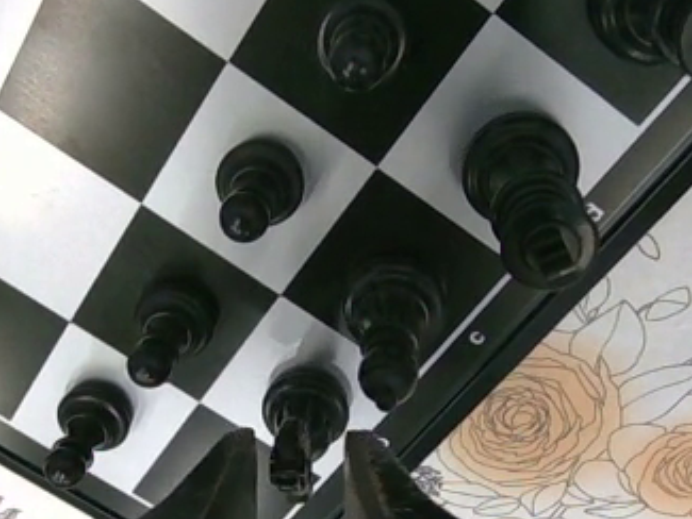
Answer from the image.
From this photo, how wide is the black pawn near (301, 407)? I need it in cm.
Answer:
Approx. 1.6 centimeters
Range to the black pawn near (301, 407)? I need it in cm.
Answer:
Approx. 16.5 centimeters
